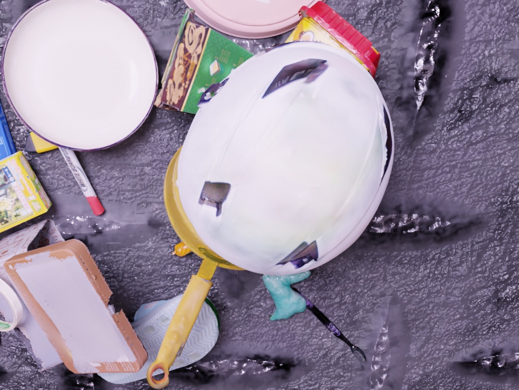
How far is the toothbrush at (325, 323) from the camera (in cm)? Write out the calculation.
Edges: (291, 287), (366, 359)
Physical size across the line of sight ≈ 16.7 cm
Size in the image = sqrt((366 - 291)^2 + (359 - 287)^2) = 104 px
Focal length ≈ 500 px
Depth = focal length * physical size / size in the image = 500 * 16.7 / 104 = 80.3 cm
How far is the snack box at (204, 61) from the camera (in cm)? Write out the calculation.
Edges: (215, 30), (160, 107)
Physical size across the line of sight ≈ 11.7 cm
Size in the image = sqrt((215 - 160)^2 + (107 - 30)^2) = 95 px
Depth = focal length * physical size / size in the image = 500 * 11.7 / 95 = 61.6 cm
